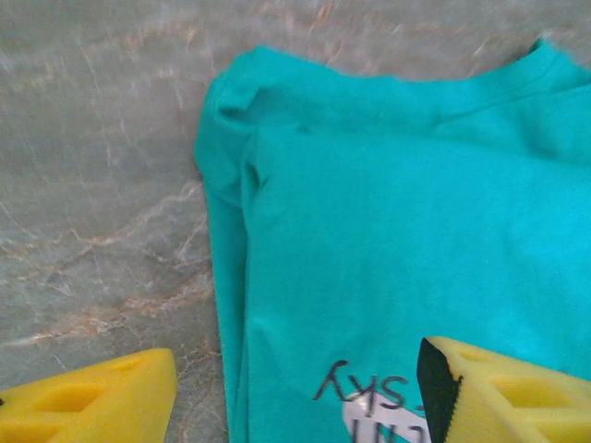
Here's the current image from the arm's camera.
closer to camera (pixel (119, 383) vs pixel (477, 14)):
Pixel (119, 383).
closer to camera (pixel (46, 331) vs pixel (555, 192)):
Pixel (46, 331).
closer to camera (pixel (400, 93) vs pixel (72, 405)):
Pixel (72, 405).
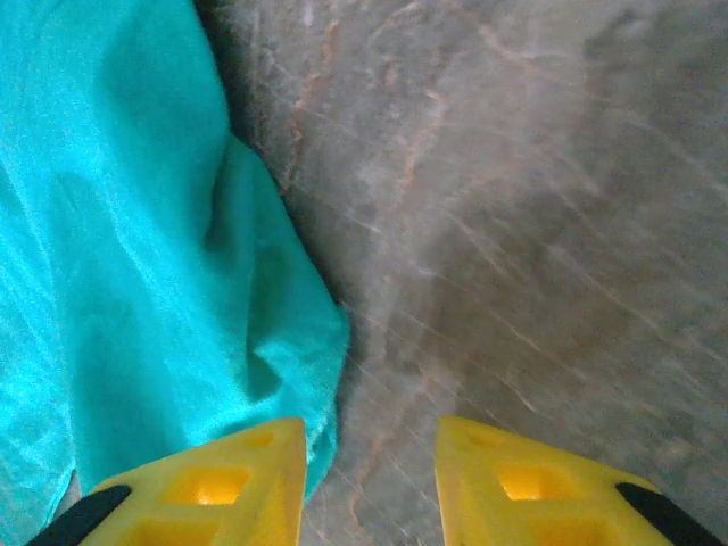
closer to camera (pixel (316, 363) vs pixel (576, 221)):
Pixel (576, 221).
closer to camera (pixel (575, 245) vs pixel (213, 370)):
Pixel (575, 245).
